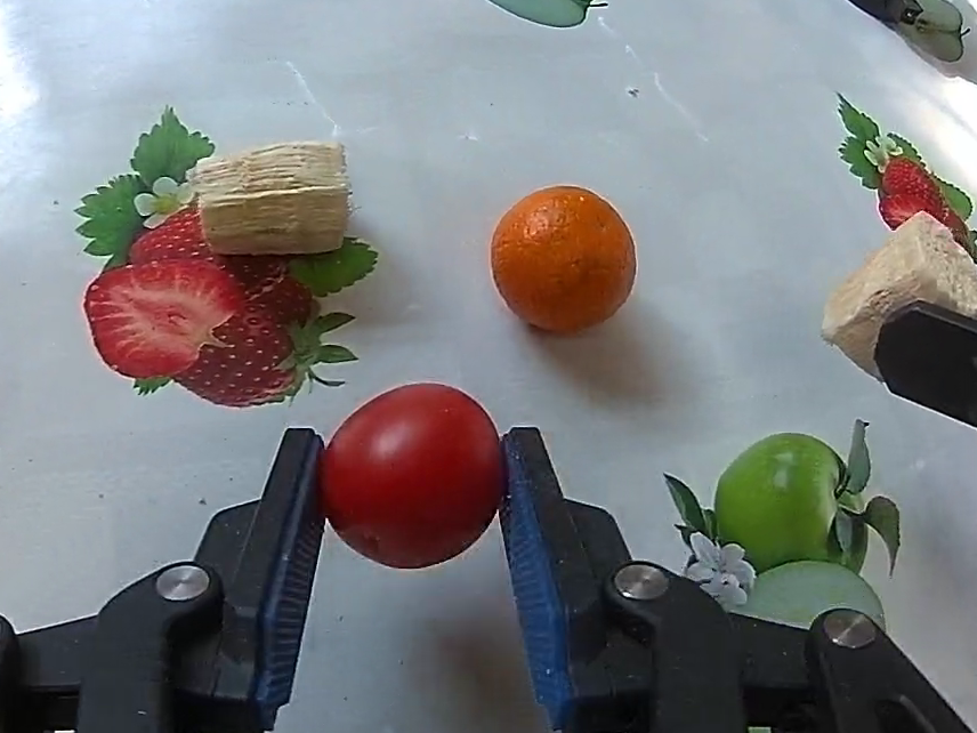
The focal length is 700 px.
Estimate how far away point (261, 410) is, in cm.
15.7
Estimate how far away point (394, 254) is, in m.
0.18
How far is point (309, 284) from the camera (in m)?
0.18
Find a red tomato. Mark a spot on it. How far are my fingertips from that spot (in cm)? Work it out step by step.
Where the fingertips would meet: at (406, 450), depth ≈ 13.1 cm
Red tomato: at (413, 490), depth ≈ 10.5 cm
Ahead = object depth - fingertip depth = 10.5 - 13.1 = -2.6 cm
Right of the fingertips ≈ 0.1 cm
Down from the fingertips ≈ 0.0 cm
Distance = sqrt(ahead^2 + right^2 + down^2) = sqrt((-2.6)^2 + 0.1^2 + 0.0^2) = 2.6 cm
